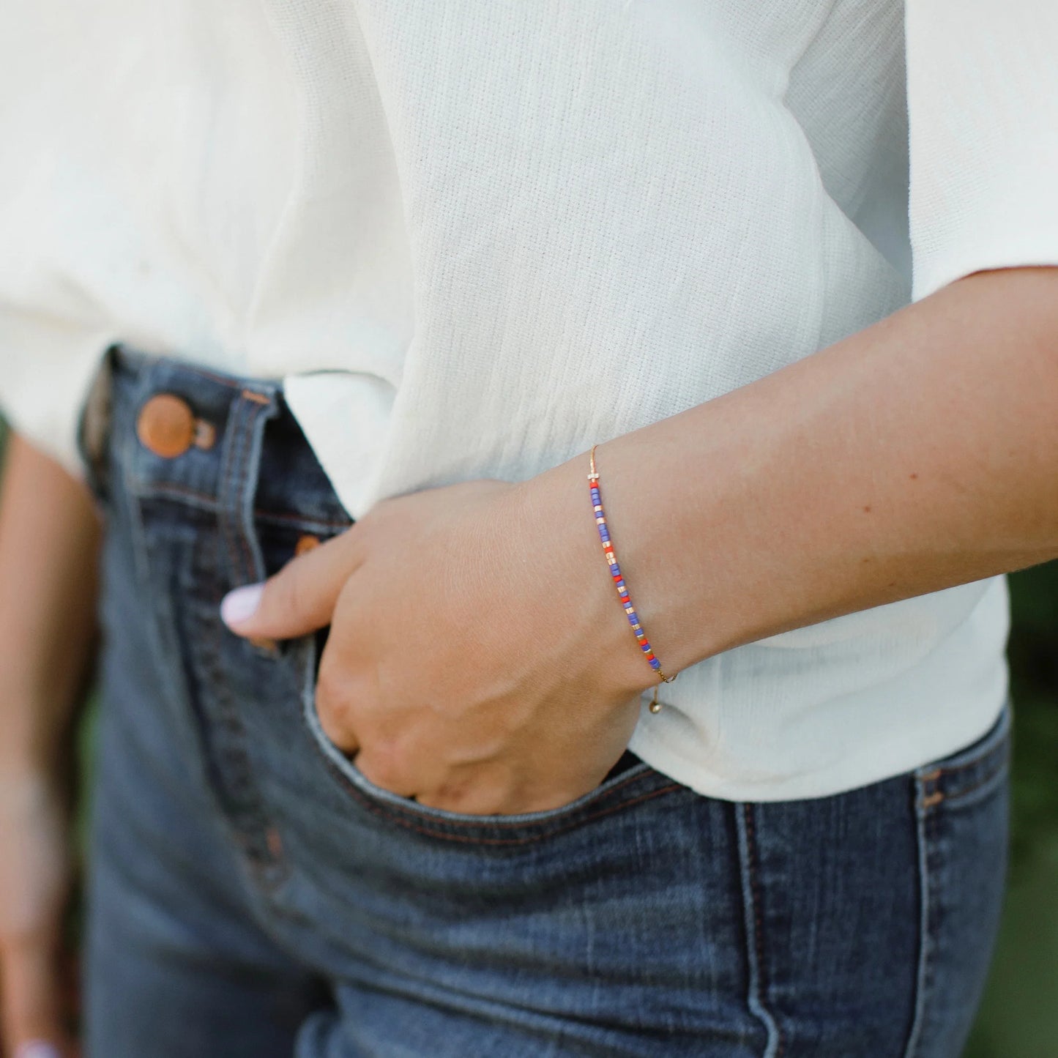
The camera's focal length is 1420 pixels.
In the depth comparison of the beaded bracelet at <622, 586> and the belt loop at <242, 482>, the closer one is the beaded bracelet.
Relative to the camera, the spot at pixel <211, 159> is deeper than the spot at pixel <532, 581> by 6.2 centimeters.
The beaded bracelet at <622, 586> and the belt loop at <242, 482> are 12.1 centimeters apart.
